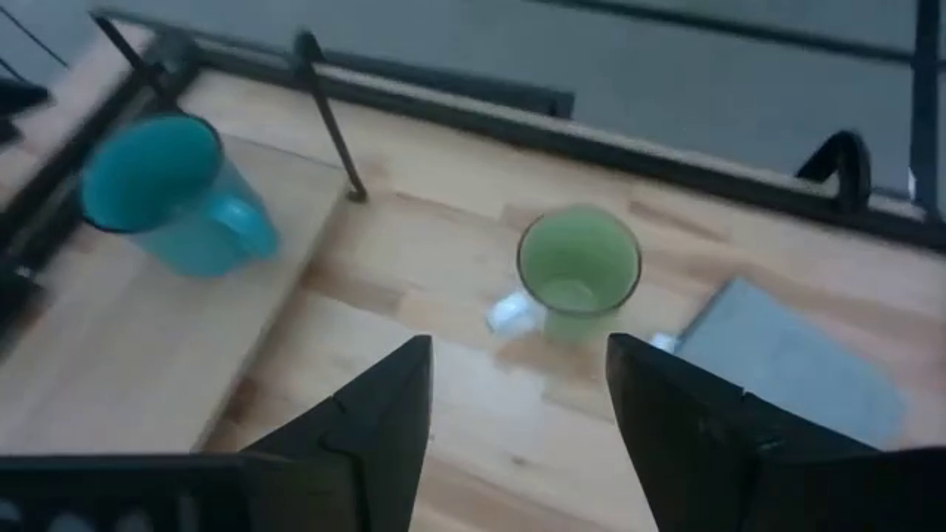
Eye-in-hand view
With 20 cm more along my pointing direction, would I still be short of the teal mug at (166, 192)? (Y/N) Y
What's the left-right separation from the fingertips to the teal mug at (166, 192)? 27.8 cm to the left
